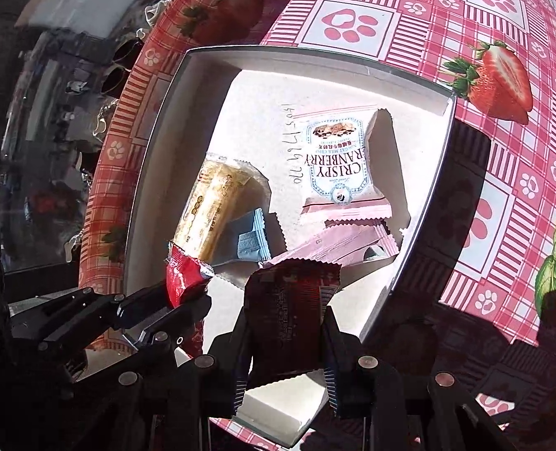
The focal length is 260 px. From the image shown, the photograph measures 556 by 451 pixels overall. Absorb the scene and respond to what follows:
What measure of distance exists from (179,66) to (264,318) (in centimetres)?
20.8

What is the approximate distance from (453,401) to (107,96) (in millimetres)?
1159

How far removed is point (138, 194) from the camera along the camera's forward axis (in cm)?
19.9

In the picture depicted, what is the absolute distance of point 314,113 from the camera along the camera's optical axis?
0.542ft

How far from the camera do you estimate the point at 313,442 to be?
18.5 centimetres

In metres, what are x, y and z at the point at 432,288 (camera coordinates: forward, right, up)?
(0.150, 0.107, -0.042)

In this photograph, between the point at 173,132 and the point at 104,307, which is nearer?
the point at 104,307

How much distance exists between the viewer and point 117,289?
0.805 feet

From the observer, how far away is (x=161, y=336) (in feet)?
0.37

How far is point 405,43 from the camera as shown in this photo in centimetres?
14.6

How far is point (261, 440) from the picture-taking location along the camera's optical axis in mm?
204

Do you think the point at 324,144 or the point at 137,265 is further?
the point at 137,265

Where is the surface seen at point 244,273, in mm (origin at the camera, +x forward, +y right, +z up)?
(200, -26, -38)

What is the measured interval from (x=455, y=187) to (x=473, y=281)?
0.220 ft

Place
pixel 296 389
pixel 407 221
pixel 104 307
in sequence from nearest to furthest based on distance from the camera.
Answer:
pixel 104 307 → pixel 407 221 → pixel 296 389

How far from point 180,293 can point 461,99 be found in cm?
23.5

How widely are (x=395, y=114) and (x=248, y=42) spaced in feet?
0.49

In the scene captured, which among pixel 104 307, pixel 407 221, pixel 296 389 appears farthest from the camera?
pixel 296 389

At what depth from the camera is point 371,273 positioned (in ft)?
0.54

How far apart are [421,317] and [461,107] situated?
15.7 cm

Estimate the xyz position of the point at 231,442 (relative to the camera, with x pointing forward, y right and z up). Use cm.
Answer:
(21.4, -5.7, -24.9)

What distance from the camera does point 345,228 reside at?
15.8 centimetres
